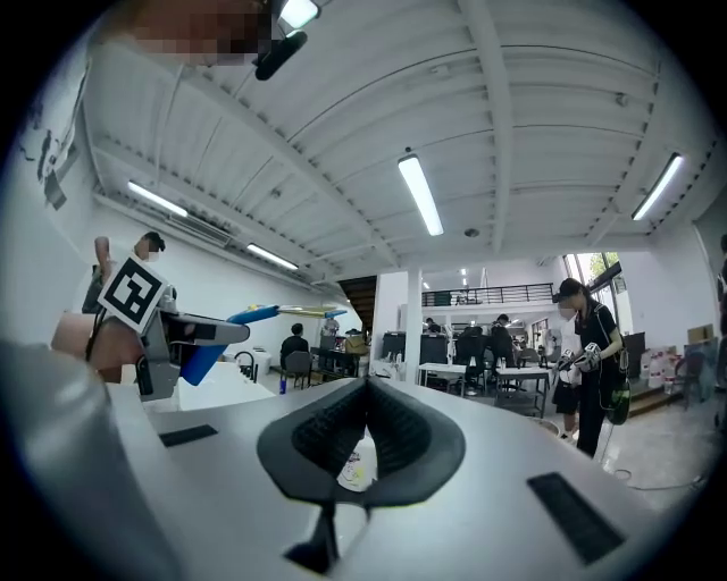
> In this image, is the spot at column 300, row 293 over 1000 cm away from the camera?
no
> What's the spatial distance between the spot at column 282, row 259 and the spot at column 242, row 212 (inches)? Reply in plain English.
From the spot at column 282, row 259 to the spot at column 242, row 212 it is 49.4 in.
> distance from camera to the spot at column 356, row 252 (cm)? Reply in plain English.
The spot at column 356, row 252 has a depth from the camera of 379.3 cm.
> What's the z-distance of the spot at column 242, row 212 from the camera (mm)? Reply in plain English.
The range from the camera to the spot at column 242, row 212 is 2617 mm.
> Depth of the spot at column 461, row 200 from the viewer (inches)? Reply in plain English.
The spot at column 461, row 200 lies at roughly 80.4 in from the camera.
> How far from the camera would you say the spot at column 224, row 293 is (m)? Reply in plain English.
The distance between the lens and the spot at column 224, row 293 is 3.648 m.
